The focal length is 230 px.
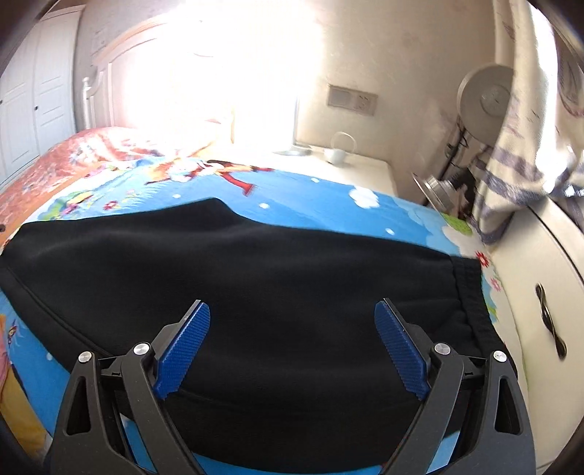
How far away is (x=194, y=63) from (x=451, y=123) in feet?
3.242

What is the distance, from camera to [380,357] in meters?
0.154

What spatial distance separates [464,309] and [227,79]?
36.38 inches

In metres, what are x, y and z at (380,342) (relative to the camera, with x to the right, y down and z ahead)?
(0.071, 0.083, 0.164)

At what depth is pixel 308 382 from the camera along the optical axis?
141 millimetres

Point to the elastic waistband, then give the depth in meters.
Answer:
(471,299), 0.177 meters

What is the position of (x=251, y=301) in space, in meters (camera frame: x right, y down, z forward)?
(-0.036, 0.050, 0.187)

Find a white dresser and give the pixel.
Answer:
(540,255)

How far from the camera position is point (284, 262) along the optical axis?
0.744 feet

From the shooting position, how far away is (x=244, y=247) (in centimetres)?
23.2

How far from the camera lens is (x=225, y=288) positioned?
0.194m

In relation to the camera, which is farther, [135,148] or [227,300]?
[135,148]

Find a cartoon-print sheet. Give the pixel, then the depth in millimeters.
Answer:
[328, 197], 393 millimeters

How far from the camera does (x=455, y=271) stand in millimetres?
202

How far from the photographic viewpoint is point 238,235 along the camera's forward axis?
0.243 metres

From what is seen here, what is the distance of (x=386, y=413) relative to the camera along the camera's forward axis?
0.387ft

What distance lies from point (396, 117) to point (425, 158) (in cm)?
18.3

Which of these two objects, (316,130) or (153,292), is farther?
(316,130)

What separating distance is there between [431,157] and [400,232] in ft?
1.820

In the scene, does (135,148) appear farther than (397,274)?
Yes
